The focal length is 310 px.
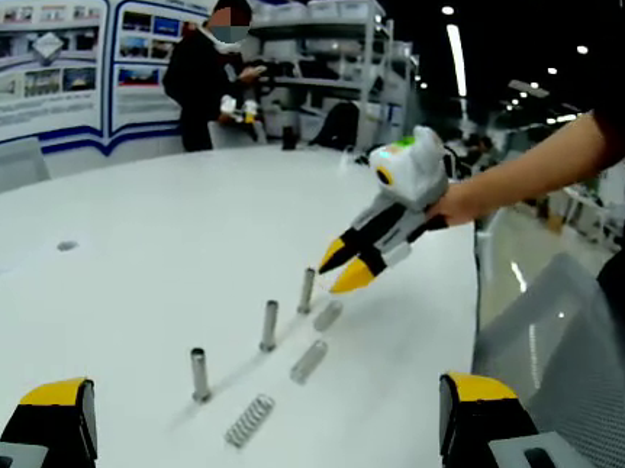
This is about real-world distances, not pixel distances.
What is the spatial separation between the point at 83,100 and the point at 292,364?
227.3 cm

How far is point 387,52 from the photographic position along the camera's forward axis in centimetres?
248.4

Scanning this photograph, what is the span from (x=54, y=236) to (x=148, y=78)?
2139 millimetres

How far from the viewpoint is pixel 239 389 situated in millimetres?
246

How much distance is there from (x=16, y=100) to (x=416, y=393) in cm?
232.0

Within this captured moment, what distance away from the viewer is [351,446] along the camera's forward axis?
8.16 inches

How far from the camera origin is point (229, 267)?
0.437m

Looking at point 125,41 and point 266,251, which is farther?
point 125,41

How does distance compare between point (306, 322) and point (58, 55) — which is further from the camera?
point (58, 55)

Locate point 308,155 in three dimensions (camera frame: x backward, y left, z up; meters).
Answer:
(-1.529, 0.016, 0.397)

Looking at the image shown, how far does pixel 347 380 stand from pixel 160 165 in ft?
3.297

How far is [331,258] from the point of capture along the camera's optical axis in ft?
1.186

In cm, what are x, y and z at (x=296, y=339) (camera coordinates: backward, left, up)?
(-32.1, 1.5, -11.5)

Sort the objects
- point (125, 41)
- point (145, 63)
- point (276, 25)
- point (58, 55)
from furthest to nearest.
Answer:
1. point (276, 25)
2. point (145, 63)
3. point (125, 41)
4. point (58, 55)

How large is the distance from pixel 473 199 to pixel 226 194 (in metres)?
0.596

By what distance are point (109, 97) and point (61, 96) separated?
39.4 cm

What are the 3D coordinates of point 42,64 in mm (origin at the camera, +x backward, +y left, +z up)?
(-1163, 1668, 1138)

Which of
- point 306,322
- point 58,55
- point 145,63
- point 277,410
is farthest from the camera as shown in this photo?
point 145,63

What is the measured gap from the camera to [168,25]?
1.900 meters

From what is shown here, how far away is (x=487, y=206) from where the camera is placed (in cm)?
32.6

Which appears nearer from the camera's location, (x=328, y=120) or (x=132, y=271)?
(x=132, y=271)

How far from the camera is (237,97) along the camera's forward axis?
4.945 feet

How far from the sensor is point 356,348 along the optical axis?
0.322 metres
